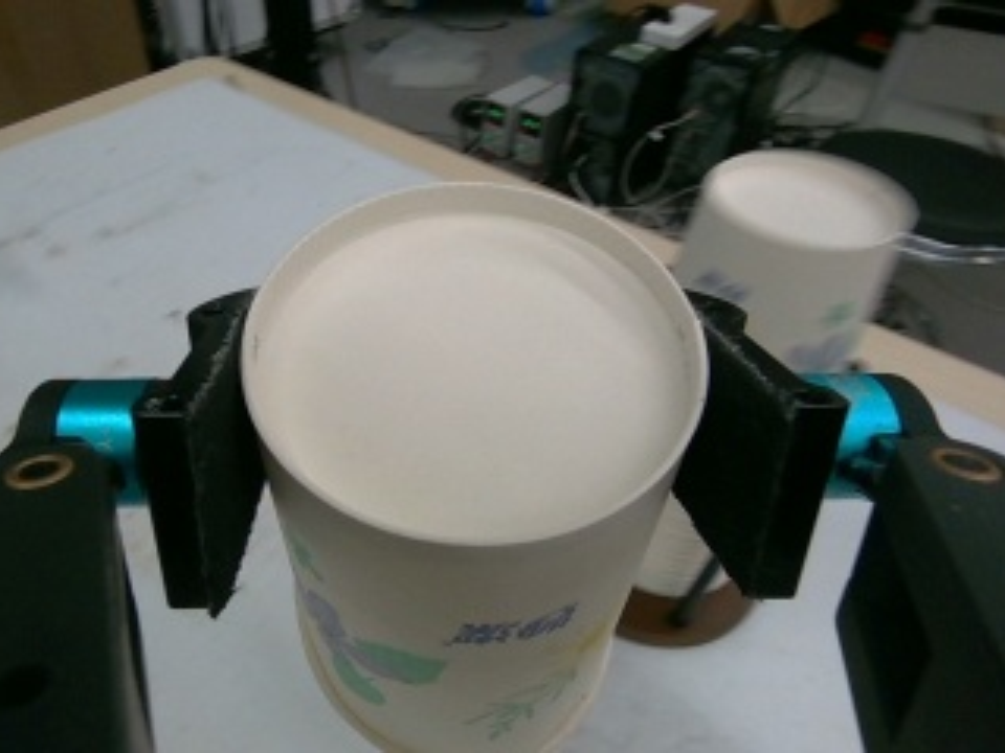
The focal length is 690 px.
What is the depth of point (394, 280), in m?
0.097
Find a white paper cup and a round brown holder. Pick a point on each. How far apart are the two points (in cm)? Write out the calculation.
White paper cup: at (799, 224), depth: about 18.8 cm
Round brown holder: at (648, 622), depth: about 28.7 cm
Offset across the image: about 14.7 cm
Depth offset = 28.7 - 18.8 = 9.9 cm
Straight-line distance = sqrt(offset across the image^2 + depth offset^2) = sqrt(14.7^2 + 9.9^2) = 17.7 cm
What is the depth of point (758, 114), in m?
1.687
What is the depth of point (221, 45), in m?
1.357
